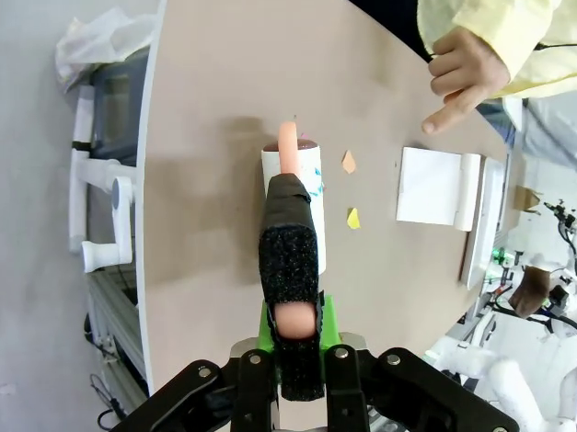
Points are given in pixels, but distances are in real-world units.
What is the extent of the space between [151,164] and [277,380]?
15.3 centimetres

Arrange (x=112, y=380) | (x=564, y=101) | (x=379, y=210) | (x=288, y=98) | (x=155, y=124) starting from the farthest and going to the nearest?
(x=564, y=101)
(x=112, y=380)
(x=379, y=210)
(x=288, y=98)
(x=155, y=124)

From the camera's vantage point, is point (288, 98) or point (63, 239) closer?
point (288, 98)

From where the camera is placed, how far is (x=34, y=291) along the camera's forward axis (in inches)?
30.84

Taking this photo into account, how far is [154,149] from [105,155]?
0.756m

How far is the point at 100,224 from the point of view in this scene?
92.8 cm

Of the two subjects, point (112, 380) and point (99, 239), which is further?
point (99, 239)

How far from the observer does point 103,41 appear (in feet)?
2.221

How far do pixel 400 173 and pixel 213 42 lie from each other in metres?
0.309

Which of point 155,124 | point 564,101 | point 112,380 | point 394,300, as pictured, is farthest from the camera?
point 564,101

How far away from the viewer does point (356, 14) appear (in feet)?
1.028

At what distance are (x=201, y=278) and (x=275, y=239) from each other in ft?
0.526

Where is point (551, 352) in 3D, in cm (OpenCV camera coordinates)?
(316.5, 158.7, 284.8)

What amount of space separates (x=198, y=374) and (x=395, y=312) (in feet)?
1.554

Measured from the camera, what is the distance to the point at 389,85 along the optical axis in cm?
38.0

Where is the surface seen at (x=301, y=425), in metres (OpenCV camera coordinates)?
(0.016, 0.273, 0.376)

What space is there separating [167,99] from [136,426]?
0.186m

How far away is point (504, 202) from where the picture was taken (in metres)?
1.792

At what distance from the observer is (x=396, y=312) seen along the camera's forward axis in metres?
0.513

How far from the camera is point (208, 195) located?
0.233 meters

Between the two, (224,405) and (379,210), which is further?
(379,210)

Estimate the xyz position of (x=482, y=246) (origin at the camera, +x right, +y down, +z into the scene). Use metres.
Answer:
(0.632, 0.093, 0.954)

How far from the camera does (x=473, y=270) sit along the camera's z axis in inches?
35.80
